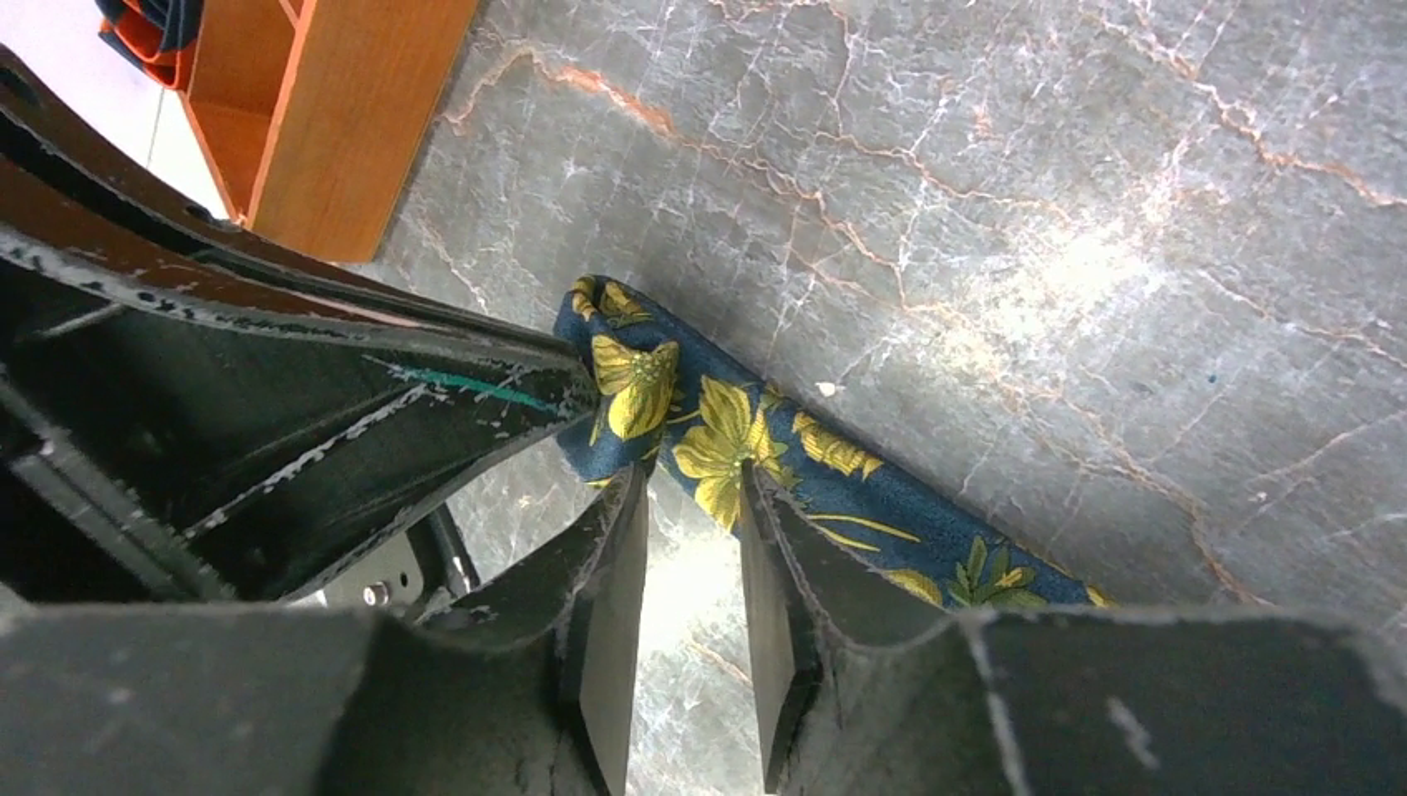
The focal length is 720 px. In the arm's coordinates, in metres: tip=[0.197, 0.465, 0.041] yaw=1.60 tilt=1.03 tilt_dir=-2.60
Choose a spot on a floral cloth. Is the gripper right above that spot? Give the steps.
Floral cloth: at (691, 410)
Going straight down, the gripper lands at: (776, 464)
Offset right in the image ≈ -0.018 m
Offset up in the image ≈ 0.013 m
Image right, in the arm's axes = (cos(yaw), sin(yaw)) = (cos(1.60), sin(1.60)) = (-0.029, 1.000)
Image up, in the arm's axes = (-sin(yaw), cos(yaw)) = (-1.000, -0.029)
Move = offset right * image right + offset up * image up = -0.018 * (-0.029, 1.000) + 0.013 * (-1.000, -0.029) = (-0.012, -0.018) m
Target = tip + move = (0.197, 0.465) + (-0.012, -0.018) = (0.185, 0.447) m
Length of the move = sqrt((-0.012)^2 + (-0.018)^2) = 0.022 m
Lined up (within 0.02 m)? 0.022 >= 0.02, so no
